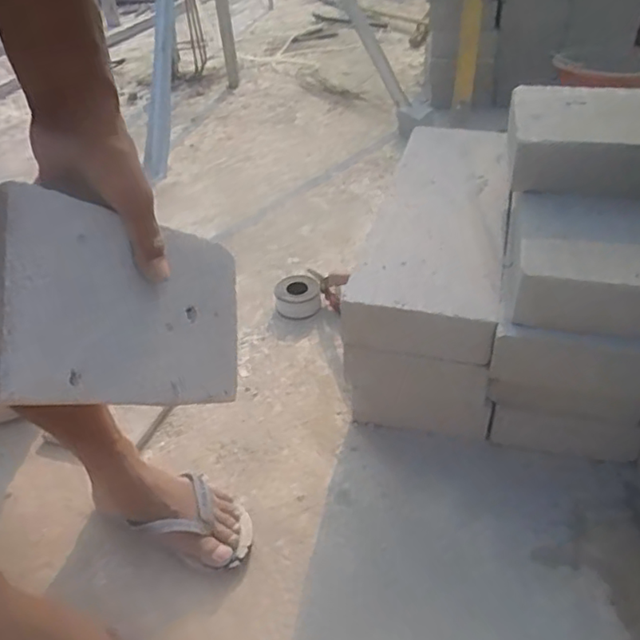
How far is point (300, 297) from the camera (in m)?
1.068
